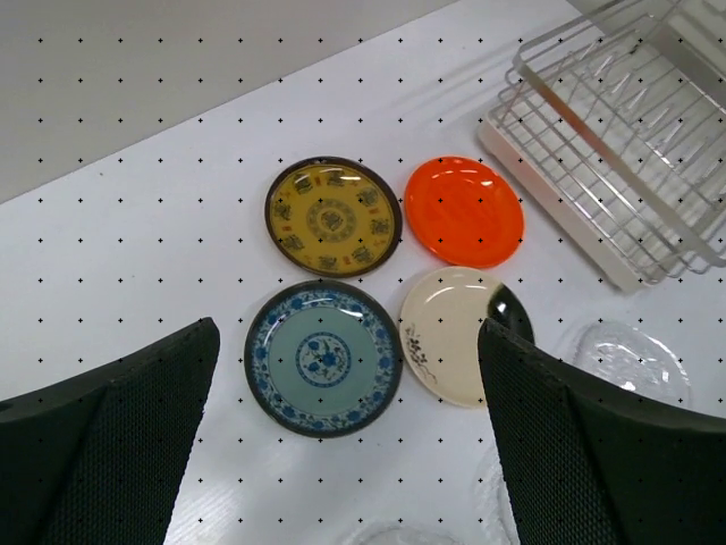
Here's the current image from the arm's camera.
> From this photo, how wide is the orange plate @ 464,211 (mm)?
151
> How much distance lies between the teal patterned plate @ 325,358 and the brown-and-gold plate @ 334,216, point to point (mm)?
160
